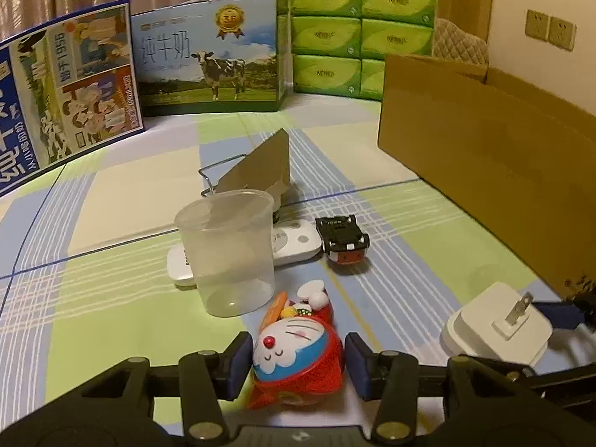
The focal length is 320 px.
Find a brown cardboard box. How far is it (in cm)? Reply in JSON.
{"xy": [559, 185], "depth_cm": 17.8}
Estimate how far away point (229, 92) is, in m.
0.457
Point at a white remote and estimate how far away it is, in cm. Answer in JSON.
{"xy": [297, 241], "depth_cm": 23.4}
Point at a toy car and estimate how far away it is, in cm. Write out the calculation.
Location: (345, 243)
Edges: (322, 242), (368, 238)
Apparent size = sqrt((368 - 322)**2 + (242 - 238)**2) = 46 px
Actual size ~ 3.2 cm
Depth = focal length * actual size / apparent size = 320 * 3.2 / 46 = 22.3 cm
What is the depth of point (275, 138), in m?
0.269
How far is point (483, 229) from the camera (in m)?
0.271
